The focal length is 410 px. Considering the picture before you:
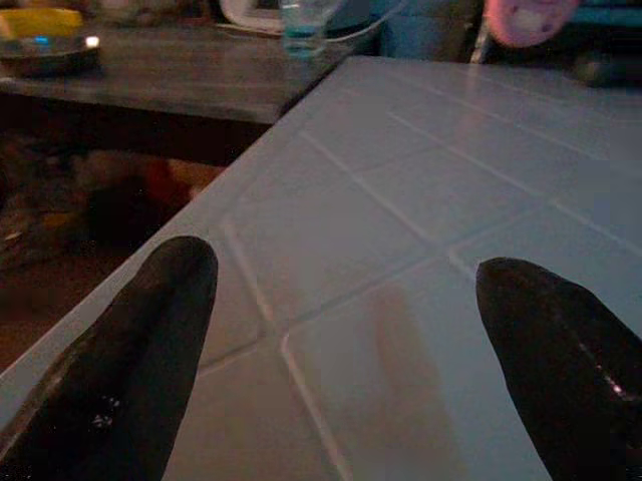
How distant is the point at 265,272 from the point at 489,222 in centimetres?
13.7

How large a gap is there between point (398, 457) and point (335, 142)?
0.26m

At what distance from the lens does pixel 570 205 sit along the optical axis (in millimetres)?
263

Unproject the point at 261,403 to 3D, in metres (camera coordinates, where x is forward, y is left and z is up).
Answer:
(0.148, 0.022, -0.059)

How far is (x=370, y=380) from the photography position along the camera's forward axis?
6.16 inches

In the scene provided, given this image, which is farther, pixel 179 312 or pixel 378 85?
pixel 378 85

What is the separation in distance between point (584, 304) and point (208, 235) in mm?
197

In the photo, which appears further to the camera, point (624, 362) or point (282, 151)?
point (282, 151)

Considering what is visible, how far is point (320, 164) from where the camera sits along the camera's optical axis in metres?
0.31

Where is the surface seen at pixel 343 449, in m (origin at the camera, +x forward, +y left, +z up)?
(0.135, -0.007, -0.070)

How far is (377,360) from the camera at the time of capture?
0.16m

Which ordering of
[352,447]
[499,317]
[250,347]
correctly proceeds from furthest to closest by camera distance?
[250,347] → [352,447] → [499,317]

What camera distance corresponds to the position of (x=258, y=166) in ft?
1.00

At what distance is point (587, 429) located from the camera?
0.207ft

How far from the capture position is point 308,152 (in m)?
0.33

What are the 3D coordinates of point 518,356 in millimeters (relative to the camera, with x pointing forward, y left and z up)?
(83, -40, -24)

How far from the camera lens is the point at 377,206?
259 millimetres

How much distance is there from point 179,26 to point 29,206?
29.60 inches

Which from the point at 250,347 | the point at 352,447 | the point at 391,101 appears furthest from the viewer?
the point at 391,101

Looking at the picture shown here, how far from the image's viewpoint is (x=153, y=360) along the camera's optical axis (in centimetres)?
6.6

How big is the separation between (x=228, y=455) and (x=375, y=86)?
439 millimetres

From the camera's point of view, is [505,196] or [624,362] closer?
[624,362]

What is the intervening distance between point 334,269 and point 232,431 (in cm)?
9.4
